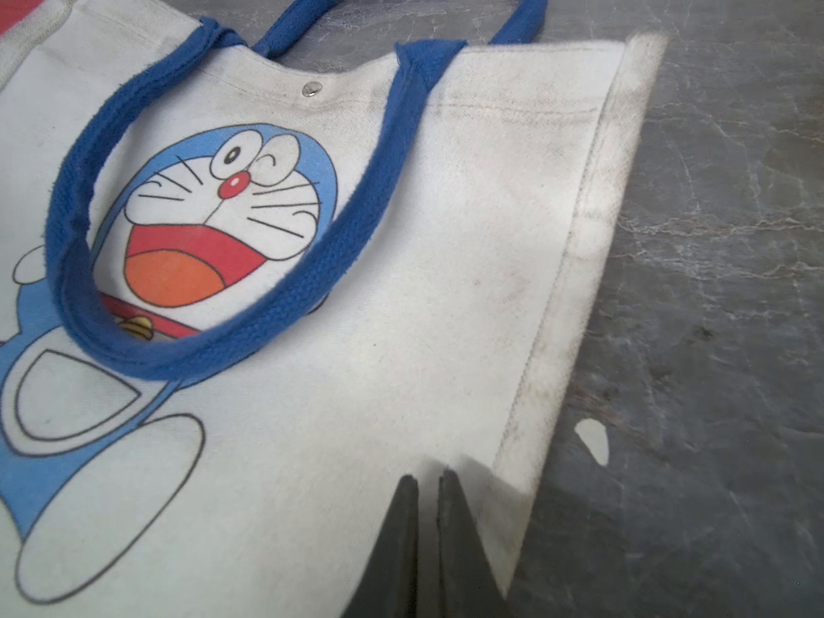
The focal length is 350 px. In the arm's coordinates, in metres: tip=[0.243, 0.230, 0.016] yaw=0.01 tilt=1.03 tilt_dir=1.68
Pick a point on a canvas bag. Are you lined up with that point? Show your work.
Canvas bag: at (172, 475)
Where the gripper would land if it went straight down: (427, 500)
Error right in the picture ≈ -0.077 m
Error up in the picture ≈ 0.006 m
Picture right, in the arm's axes = (cos(yaw), sin(yaw)) = (cos(0.01), sin(0.01)) = (1.000, 0.010)
Picture up, in the arm's axes = (-sin(yaw), cos(yaw)) = (-0.010, 1.000)
Move = error right × picture right + error up × picture up = -0.077 × (1.000, 0.010) + 0.006 × (-0.010, 1.000) = (-0.077, 0.005) m
Goal = tip + move = (0.243, 0.230) + (-0.077, 0.005) = (0.166, 0.235) m
Distance to move = √((-0.077)² + 0.005²) = 0.077 m
Lined up (within 0.02 m)? 0.077 ≥ 0.02, so no
